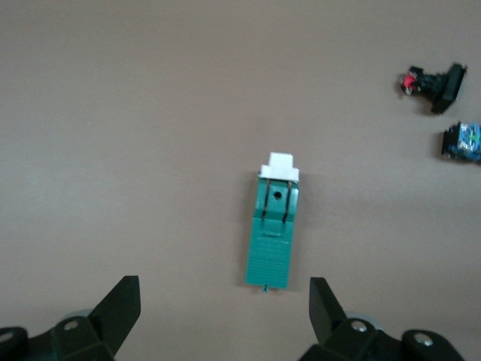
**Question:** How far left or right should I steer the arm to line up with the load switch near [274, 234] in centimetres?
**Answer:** Right 4.3 cm.

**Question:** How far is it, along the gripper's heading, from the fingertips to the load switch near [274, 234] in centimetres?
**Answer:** 13.5 cm.

